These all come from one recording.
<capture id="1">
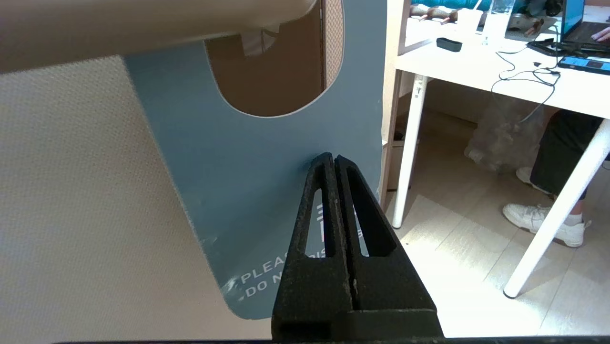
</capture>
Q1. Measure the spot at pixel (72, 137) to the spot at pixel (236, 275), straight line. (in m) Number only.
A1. 0.09

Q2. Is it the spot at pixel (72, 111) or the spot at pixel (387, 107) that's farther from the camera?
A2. spot at pixel (387, 107)

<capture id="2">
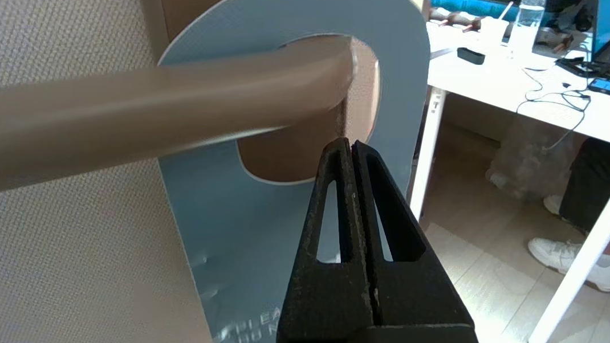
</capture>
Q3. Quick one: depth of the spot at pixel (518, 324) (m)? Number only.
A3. 1.15

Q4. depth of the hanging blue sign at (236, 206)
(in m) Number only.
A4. 0.13

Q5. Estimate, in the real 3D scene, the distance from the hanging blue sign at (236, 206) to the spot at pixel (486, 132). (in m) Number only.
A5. 2.24

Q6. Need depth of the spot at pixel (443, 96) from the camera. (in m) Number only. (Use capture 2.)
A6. 0.99

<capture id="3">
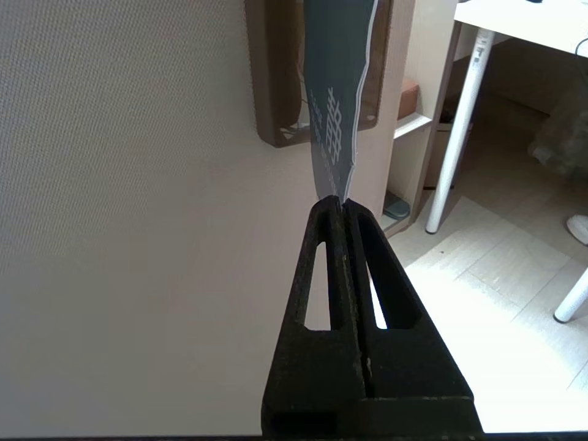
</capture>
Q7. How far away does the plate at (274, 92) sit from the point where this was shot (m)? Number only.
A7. 0.21

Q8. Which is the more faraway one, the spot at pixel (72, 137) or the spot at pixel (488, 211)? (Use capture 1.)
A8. spot at pixel (488, 211)

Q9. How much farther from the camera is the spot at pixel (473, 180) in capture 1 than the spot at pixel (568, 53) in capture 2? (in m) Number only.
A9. 0.52

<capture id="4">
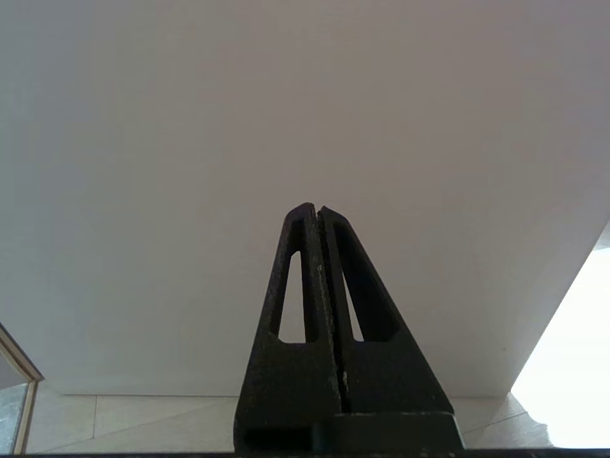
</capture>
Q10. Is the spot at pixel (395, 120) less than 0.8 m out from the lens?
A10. yes

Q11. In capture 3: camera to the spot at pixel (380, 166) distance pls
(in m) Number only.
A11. 0.32

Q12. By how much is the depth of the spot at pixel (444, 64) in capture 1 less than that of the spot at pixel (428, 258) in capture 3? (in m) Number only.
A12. 0.45

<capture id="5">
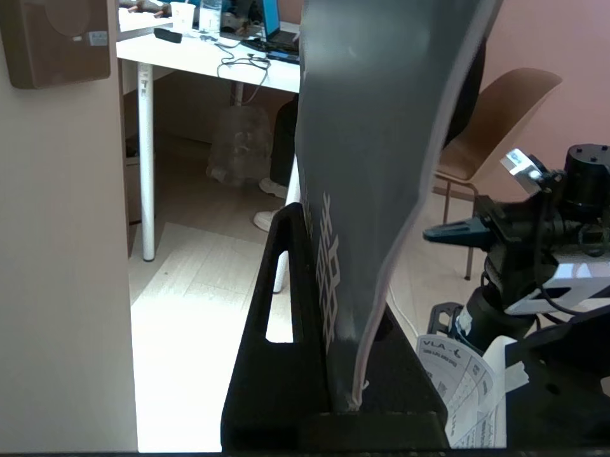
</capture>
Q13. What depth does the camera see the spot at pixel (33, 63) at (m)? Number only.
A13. 0.26

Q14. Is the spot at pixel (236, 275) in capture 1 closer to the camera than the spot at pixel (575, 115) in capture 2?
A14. yes

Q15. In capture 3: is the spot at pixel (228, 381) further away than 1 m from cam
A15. no

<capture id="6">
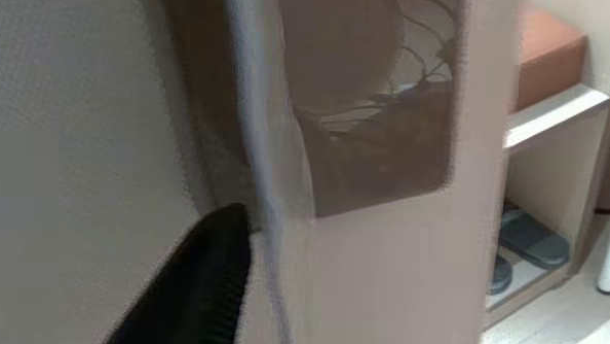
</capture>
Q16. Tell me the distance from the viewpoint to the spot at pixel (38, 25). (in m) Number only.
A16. 0.16

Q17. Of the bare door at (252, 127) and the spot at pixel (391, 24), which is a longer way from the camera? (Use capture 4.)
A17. bare door at (252, 127)

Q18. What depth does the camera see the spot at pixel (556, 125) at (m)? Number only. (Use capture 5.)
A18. 2.07

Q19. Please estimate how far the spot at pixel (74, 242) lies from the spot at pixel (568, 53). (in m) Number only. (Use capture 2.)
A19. 1.31

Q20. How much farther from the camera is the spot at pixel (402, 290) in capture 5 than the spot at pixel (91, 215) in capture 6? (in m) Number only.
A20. 1.47

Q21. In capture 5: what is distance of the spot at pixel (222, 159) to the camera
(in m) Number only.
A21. 1.96

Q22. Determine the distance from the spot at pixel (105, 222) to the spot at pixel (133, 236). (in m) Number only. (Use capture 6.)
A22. 0.01

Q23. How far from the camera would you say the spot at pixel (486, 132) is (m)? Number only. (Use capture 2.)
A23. 2.08

